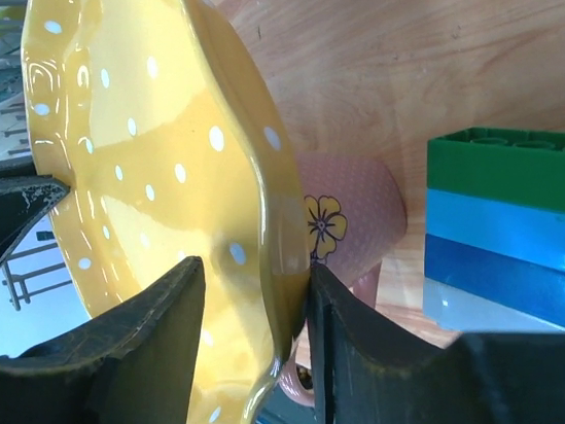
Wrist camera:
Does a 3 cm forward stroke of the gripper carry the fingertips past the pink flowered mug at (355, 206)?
Nope.

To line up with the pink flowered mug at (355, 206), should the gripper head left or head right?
right

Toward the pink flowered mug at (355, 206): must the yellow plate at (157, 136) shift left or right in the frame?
right

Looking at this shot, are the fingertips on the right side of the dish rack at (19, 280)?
Yep.

